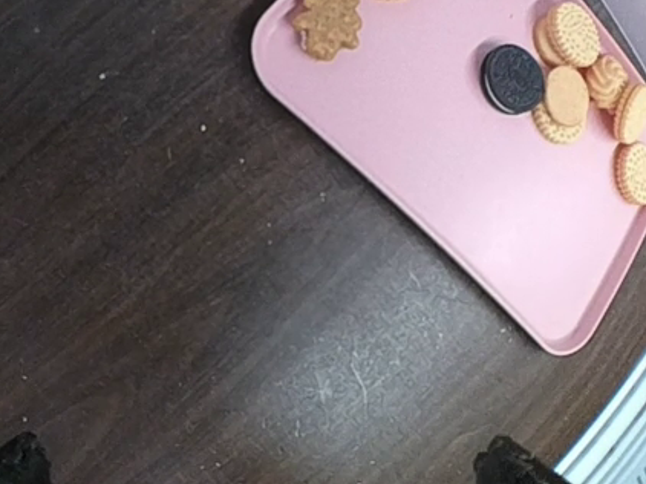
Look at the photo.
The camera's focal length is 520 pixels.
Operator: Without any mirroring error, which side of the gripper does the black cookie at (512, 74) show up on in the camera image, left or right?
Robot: right
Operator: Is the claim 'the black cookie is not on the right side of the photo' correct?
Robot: no
